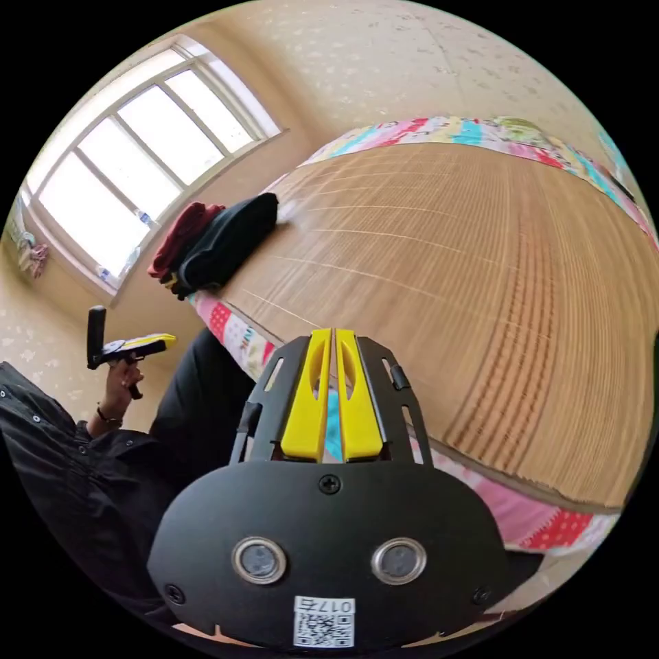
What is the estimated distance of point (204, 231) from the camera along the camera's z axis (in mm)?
636

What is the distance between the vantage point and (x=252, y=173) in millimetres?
1250

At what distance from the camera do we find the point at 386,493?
41 mm

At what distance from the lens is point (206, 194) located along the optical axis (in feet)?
3.82

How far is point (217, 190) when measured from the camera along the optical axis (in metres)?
1.19

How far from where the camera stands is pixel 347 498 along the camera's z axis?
41mm

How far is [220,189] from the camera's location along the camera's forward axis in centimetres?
119.9

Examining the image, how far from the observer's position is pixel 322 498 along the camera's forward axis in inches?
1.60
